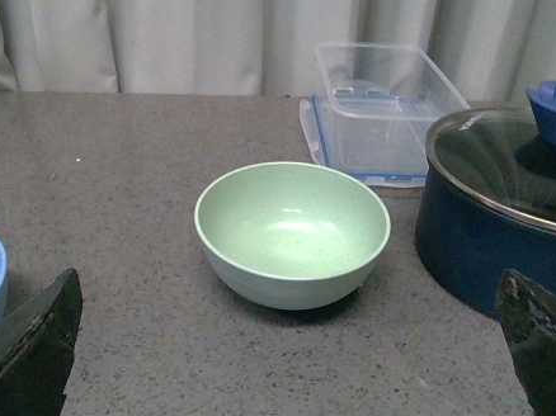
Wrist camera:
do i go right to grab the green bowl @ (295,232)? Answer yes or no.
yes
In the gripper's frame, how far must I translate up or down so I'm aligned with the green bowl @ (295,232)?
down 0.185 meters
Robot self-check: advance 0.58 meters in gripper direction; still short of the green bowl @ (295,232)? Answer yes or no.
no
